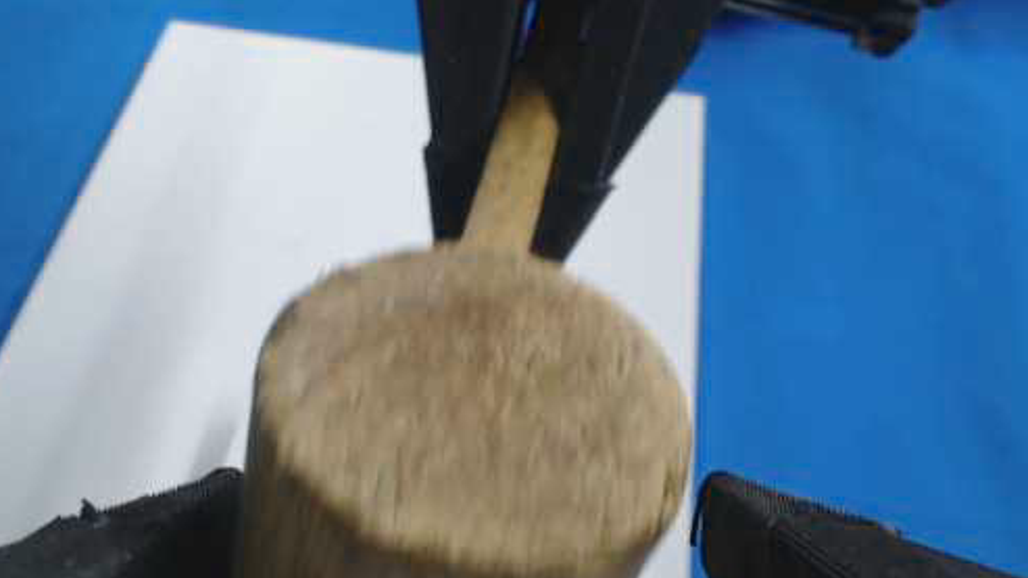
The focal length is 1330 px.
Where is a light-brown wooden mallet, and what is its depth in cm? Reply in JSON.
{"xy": [470, 451], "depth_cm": 10.9}
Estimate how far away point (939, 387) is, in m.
0.447
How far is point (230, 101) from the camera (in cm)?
51.3
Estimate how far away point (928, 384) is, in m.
0.448
